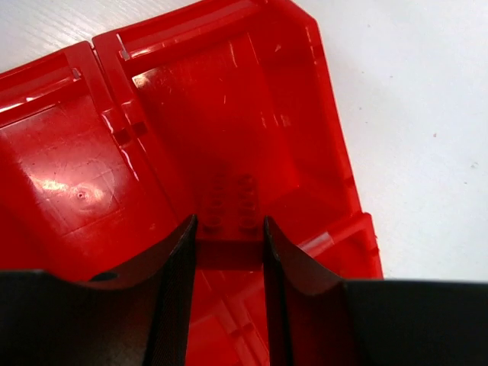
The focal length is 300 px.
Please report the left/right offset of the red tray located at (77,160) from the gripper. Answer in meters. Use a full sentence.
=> The left/right gap between the gripper fingers and the red tray located at (77,160) measures 0.118m to the left.
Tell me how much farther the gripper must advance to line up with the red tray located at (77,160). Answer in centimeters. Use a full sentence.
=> Along the tool axis, the red tray located at (77,160) sits beyond the tool tip by 7.1cm.
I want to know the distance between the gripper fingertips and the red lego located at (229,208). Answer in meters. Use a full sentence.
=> The distance from the fingertips to the red lego located at (229,208) is 0.009m.
